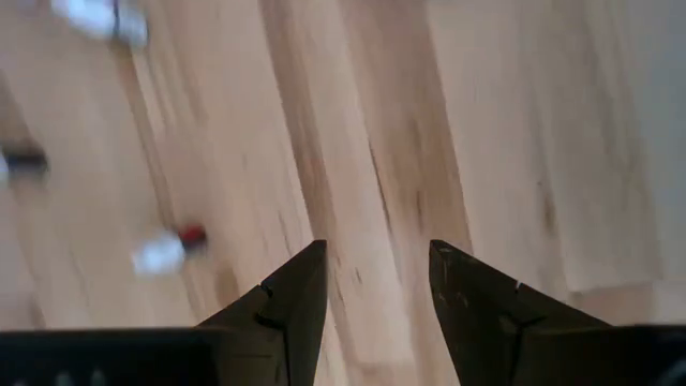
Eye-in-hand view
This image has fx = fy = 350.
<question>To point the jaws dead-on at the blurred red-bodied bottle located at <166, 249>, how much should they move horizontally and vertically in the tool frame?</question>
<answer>Left: 11.0 cm, then down: 3.9 cm.</answer>
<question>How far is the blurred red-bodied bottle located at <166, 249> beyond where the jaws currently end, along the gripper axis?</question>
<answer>~7.1 cm.</answer>
